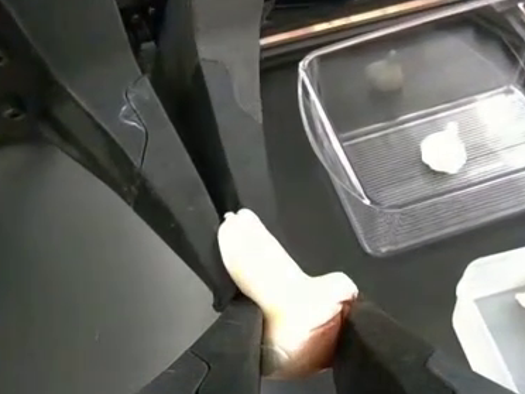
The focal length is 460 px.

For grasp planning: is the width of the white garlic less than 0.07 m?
Yes.

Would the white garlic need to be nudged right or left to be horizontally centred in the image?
Left.

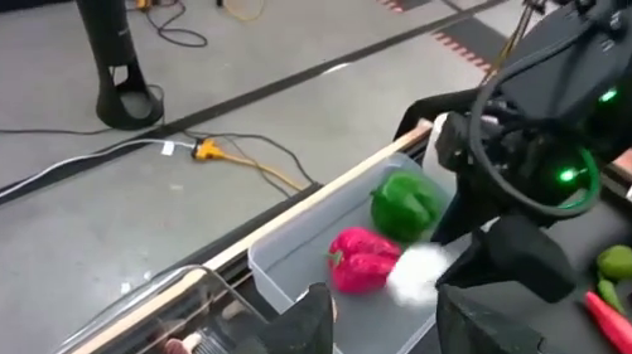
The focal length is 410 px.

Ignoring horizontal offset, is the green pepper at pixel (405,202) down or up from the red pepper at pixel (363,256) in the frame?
Up.

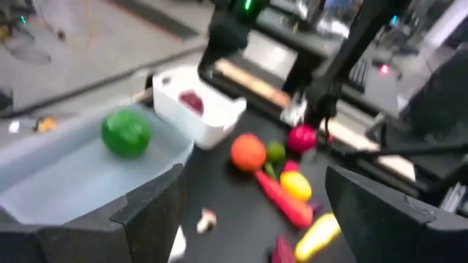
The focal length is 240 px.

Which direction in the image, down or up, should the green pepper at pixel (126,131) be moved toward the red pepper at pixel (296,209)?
Down.

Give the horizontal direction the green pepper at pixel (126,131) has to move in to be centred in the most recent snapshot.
Right.

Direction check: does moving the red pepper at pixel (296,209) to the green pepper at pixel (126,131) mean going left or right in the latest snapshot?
Left.

